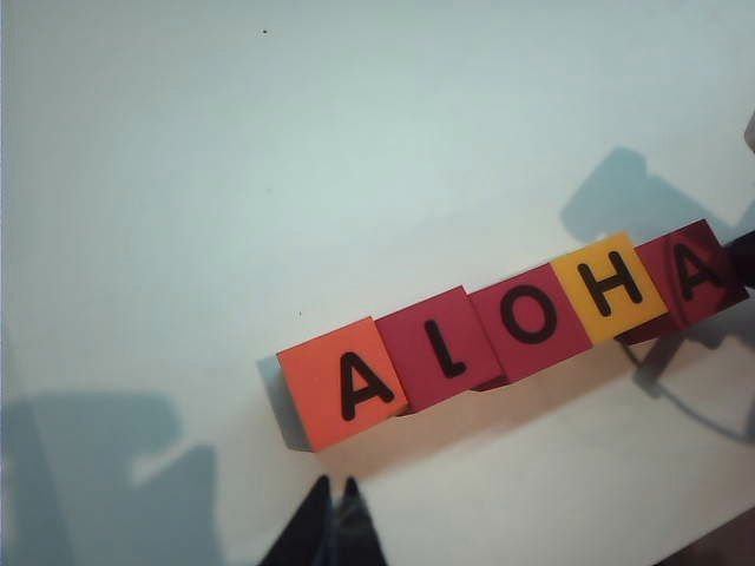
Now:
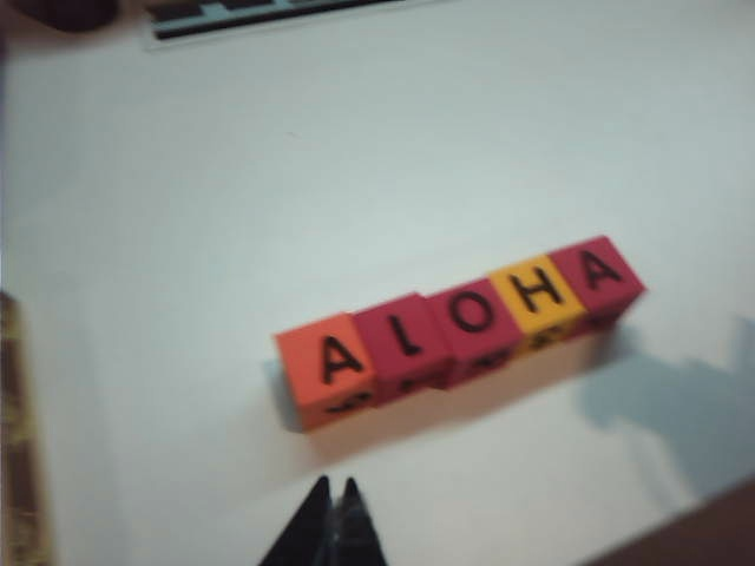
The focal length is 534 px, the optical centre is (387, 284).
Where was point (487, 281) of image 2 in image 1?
[550, 271]
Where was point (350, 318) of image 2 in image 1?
[376, 327]
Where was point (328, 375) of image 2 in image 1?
[348, 407]
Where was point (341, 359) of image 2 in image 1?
[364, 383]
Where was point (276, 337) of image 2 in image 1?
[281, 356]
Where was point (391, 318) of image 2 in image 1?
[426, 325]
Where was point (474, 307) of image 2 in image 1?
[532, 307]
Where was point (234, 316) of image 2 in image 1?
[218, 295]
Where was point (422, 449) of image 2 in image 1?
[455, 467]
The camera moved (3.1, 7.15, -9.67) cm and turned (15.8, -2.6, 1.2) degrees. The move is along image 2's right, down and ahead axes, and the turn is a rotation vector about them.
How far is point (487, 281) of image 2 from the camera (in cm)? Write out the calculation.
Same point in image 1: (550, 271)
Lens distortion: small
Corrected for the turn = (550, 271) rotated by (-15.8, 2.6, -1.2) degrees = (584, 418)
Disparity in y = 418 − 281 = 137 px
Pixels from centre = 418 − 284 = 134 px
Depth = (focal length × move down − pixels from centre × move ahead) ÷ disparity = (534 × 7.15 − 134 × (-9.67)) ÷ 137 = (3818.1 − (-1295.78)) ÷ 137 = 5113.88 ÷ 137 = 37.3 cm
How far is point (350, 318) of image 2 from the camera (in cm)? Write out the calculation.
Same point in image 1: (376, 327)
Lens distortion: small
Corrected for the turn = (376, 327) rotated by (-15.8, 2.6, -1.2) degrees = (403, 483)
Disparity in y = 483 − 318 = 165 px
Pixels from centre = 483 − 284 = 199 px
Depth = (focal length × move down − pixels from centre × move ahead) ÷ disparity = (534 × 7.15 − 199 × (-9.67)) ÷ 165 = (3818.1 − (-1924.33)) ÷ 165 = 5742.43 ÷ 165 = 34.8 cm
